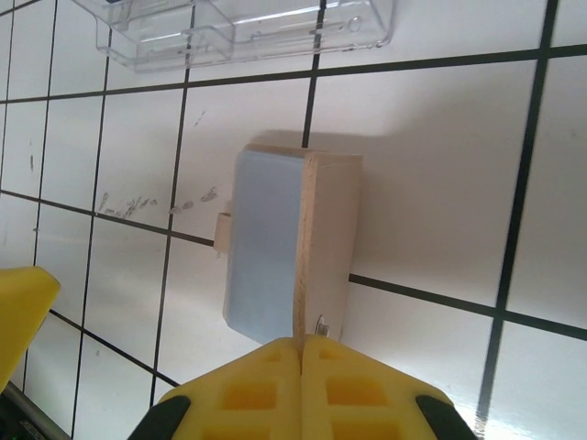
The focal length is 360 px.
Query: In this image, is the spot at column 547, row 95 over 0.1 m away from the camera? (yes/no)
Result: Yes.
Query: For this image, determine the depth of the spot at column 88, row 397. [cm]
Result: Depth: 30.1 cm.
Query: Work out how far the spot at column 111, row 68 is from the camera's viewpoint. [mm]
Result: Approximately 289 mm.
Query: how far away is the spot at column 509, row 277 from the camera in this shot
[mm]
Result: Roughly 139 mm.
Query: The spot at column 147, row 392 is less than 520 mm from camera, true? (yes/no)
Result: Yes.
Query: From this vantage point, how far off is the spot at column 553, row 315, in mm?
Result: I'd say 131 mm.
